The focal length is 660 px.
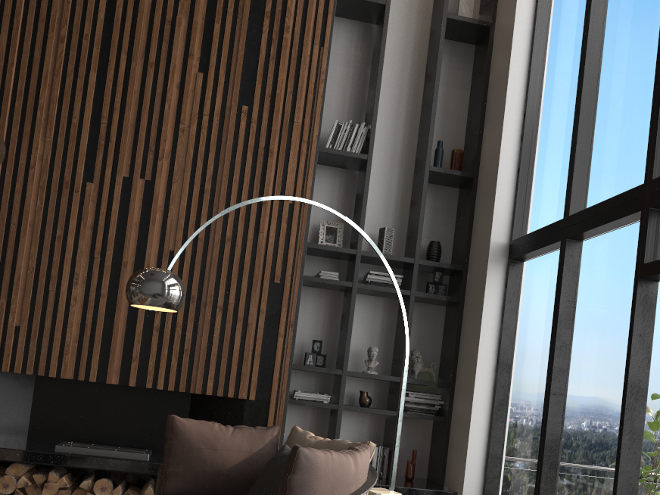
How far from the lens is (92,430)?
5.29m

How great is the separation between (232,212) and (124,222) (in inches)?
33.2

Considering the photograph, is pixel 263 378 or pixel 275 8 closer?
pixel 263 378

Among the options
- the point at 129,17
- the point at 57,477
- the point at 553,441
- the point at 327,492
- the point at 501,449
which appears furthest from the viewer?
the point at 129,17

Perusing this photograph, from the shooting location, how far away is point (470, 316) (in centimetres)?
556

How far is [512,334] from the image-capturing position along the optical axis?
5293 mm

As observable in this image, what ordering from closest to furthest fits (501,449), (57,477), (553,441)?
(553,441) < (57,477) < (501,449)

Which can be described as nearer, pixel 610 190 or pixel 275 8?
pixel 610 190

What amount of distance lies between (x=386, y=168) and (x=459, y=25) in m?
1.38

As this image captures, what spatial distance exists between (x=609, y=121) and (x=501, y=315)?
163 cm

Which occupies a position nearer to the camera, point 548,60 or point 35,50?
point 35,50

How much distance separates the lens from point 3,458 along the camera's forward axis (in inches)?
180

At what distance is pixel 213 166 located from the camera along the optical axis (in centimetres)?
540

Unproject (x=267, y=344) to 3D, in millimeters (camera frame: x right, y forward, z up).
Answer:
(-499, 5241, -766)

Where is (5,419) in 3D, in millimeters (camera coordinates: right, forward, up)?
(-2581, 5066, -1353)

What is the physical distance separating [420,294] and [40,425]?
3355 mm

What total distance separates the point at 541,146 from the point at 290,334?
249cm

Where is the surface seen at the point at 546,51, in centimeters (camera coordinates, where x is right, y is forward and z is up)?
(175, 574, 156)

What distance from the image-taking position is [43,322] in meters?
4.97

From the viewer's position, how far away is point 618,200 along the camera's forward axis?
405 cm

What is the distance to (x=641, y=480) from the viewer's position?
5333 millimetres

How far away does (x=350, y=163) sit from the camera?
597cm

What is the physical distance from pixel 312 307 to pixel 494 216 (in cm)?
171
